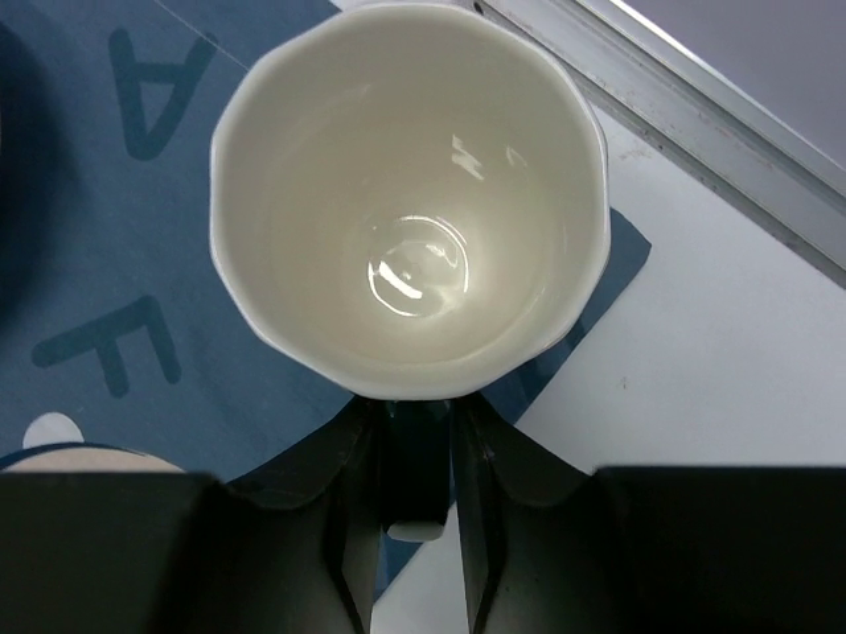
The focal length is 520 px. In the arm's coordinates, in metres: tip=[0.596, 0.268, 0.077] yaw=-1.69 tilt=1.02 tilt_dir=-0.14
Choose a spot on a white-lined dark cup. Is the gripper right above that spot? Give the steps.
White-lined dark cup: at (410, 198)
Where the gripper would land: (418, 387)
Error right in the picture ≈ -0.003 m
Error up in the picture ≈ 0.048 m
Picture right, in the arm's axes = (cos(yaw), sin(yaw)) = (cos(-1.69), sin(-1.69)) = (-0.119, -0.993)
Picture up, in the arm's axes = (-sin(yaw), cos(yaw)) = (0.993, -0.119)
Move = error right × picture right + error up × picture up = -0.003 × (-0.119, -0.993) + 0.048 × (0.993, -0.119) = (0.048, -0.003) m
New position = tip + move = (0.596, 0.268) + (0.048, -0.003) = (0.644, 0.265) m
Length of the move = √(0.048² + (-0.003)²) = 0.048 m
Lined up (within 0.02 m)? 0.048 ≥ 0.02, so no
